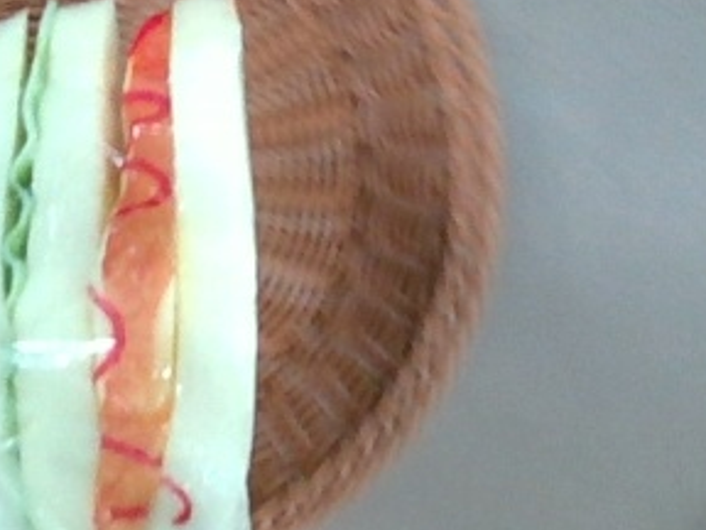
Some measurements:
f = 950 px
At which pixel can you see a sandwich, and how far away, in inches? (89, 332), 5 inches
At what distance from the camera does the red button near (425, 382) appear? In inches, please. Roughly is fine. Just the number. No red button in this image
